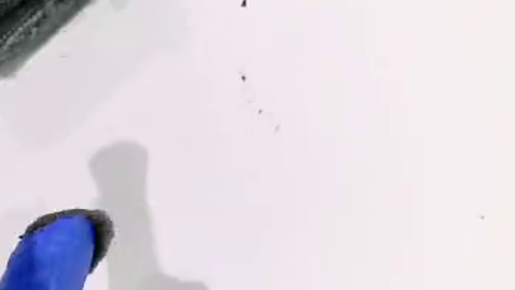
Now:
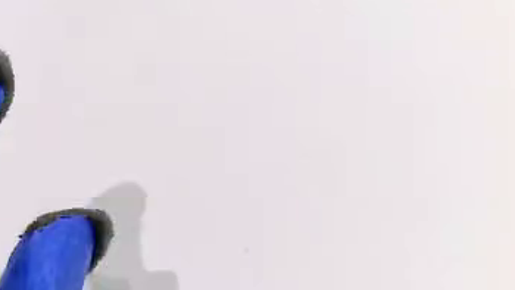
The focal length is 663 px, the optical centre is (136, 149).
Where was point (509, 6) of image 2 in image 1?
[224, 73]
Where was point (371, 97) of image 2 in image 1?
[158, 144]
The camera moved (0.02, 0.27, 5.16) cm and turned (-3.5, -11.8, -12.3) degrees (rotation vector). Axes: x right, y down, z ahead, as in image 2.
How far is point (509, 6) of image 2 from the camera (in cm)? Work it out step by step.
Same point in image 1: (224, 73)
Lens distortion: small
Without the rotation = (224, 73) rotated by (3.5, 11.8, 12.3) degrees = (389, 64)
Disparity in x = 389 − 509 = -120 px
Pixels from centre = 389 − 136 = 253 px
Depth = (focal length × move right − pixels from centre × move ahead) / disparity = (663 × 0.02 − 253 × 5.16) / (-120) = (13.26 − 1305.48) / (-120) = -1292.22 / (-120) = 10.8 cm
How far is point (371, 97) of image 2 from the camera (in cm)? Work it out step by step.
Same point in image 1: (158, 144)
Lens distortion: small
Without the rotation = (158, 144) rotated by (3.5, 11.8, 12.3) degrees = (302, 123)
Disparity in x = 302 − 371 = -69 px
Pixels from centre = 302 − 136 = 166 px
Depth = (focal length × move right − pixels from centre × move ahead) / disparity = (663 × 0.02 − 166 × 5.16) / (-69) = (13.26 − 856.56) / (-69) = -843.3 / (-69) = 12.2 cm
